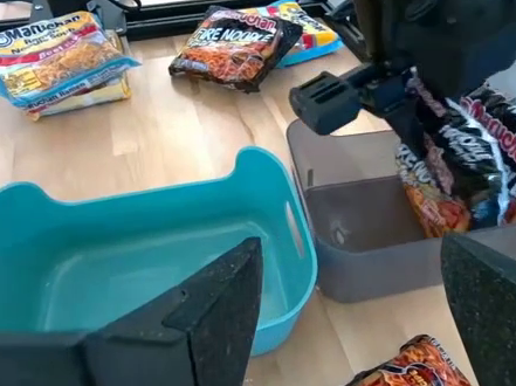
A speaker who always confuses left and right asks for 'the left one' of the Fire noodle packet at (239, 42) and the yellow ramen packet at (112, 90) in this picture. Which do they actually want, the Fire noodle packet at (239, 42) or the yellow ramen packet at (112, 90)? the Fire noodle packet
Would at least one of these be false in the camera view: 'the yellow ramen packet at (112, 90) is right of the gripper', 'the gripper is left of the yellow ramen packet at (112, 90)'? yes
